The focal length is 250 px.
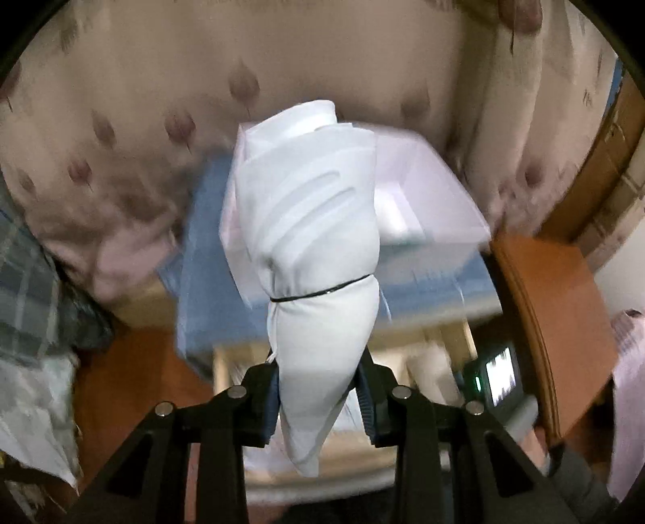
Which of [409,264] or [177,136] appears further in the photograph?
[177,136]

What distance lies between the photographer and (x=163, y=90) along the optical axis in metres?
0.263

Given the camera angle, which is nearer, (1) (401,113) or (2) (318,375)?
(2) (318,375)

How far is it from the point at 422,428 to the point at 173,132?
53.7 centimetres

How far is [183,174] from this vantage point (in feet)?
1.502

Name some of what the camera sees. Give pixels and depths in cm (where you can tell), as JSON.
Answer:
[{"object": "blue-topped cabinet", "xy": [423, 298], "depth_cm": 31.5}, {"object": "orange wooden panel", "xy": [556, 331]}, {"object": "white box", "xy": [419, 206], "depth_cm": 37.5}, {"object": "drawer", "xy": [226, 363], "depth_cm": 33.6}, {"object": "patterned beige curtain", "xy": [161, 101], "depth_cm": 28.0}]

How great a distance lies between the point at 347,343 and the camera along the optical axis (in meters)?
0.089

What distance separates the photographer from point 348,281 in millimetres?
86

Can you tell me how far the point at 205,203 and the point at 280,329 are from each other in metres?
0.363

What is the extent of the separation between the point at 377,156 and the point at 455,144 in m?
0.219

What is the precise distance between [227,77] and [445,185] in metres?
0.377

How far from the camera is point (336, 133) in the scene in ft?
0.238

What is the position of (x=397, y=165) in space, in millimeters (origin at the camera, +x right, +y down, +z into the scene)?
(144, -204, 404)

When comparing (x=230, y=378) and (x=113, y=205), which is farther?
(x=113, y=205)

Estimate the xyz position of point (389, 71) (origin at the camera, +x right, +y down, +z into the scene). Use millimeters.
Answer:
(113, -326, 282)

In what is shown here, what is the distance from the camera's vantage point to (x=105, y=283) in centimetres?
48.0

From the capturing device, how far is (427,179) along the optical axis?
1.115 ft

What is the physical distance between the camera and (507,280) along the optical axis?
34.4 cm
